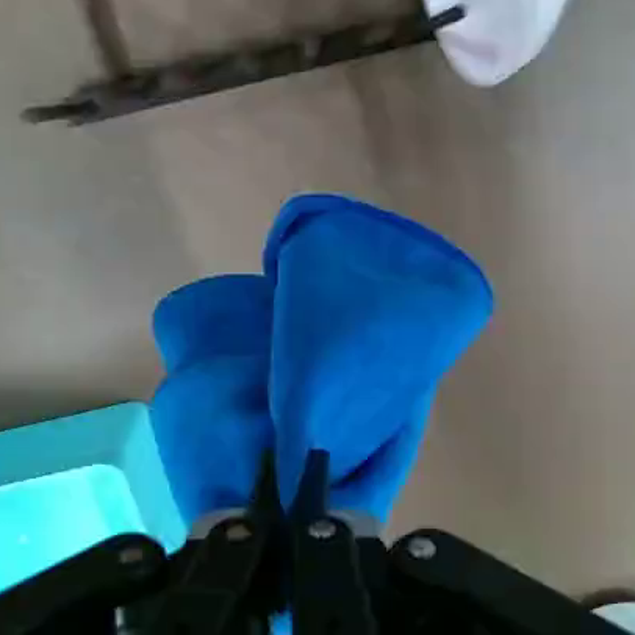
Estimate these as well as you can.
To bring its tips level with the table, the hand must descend 12.5 inches.
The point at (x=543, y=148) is 0.0 inches above the table.
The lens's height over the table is 17.6 inches.
